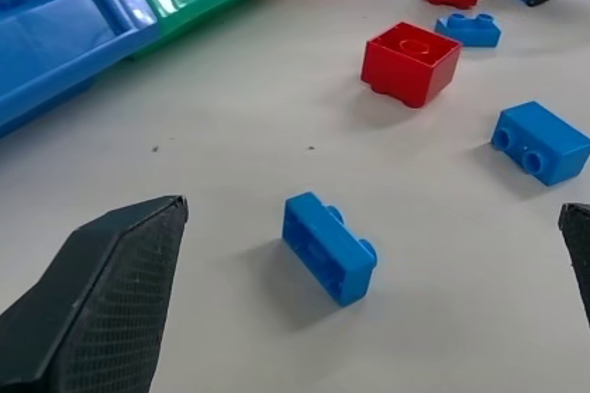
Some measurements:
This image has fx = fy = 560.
If the image were rotated 180 degrees, which side would the small blue block at 475,33 be on, left or right?
left

Is the strip of image to the left of the small blue block at 475,33 narrower than the strip to its right?
no

Starting at the middle of the photo, does the path to the red block at 410,61 head towards or away from the right border?
towards

